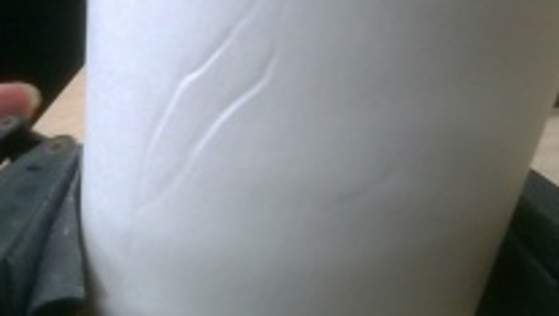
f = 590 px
**Find the distance between the spot at 417,311 and the camera.
Options: 0.016 m | 0.143 m | 0.069 m | 0.034 m**
0.069 m

**please estimate depth for the spot at 330,14
Options: 0.015 m | 0.008 m | 0.050 m | 0.027 m**
0.050 m

**distance from camera to the spot at 36,233?
Options: 0.039 m | 0.070 m**
0.070 m

**Judging from the image, how far is the spot at 117,274 from the spot at 287,314?**
0.021 m

**How much distance separates the camera from the spot at 263,44?
Options: 0.052 m | 0.105 m**
0.052 m

**distance camera the spot at 287,314
Options: 0.277 m | 0.576 m | 0.064 m | 0.133 m**
0.064 m

